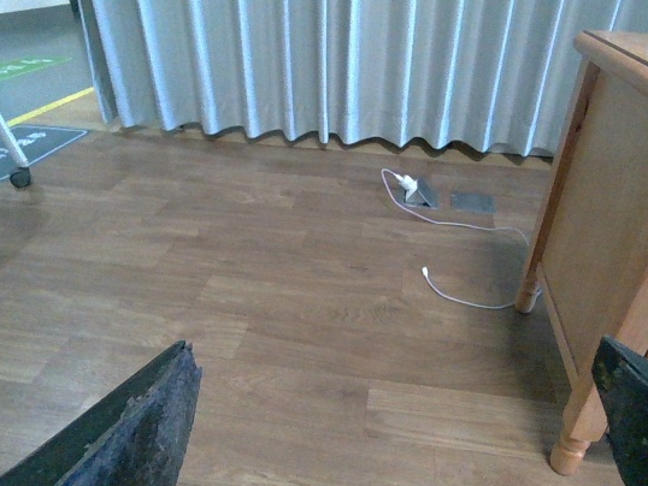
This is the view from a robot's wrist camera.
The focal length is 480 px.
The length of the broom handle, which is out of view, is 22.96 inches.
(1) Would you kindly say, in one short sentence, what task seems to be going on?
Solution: No clear task is visible, as the open gripper is facing a mostly empty floor and holding nothing.
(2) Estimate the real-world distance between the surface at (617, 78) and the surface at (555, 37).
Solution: 100.1 cm
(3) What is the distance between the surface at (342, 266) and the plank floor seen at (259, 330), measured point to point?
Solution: 27.6 cm
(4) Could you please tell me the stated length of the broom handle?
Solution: 22.96 inches
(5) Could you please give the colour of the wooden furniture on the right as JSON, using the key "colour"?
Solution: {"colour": "brown"}
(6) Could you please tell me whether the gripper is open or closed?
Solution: It is open.
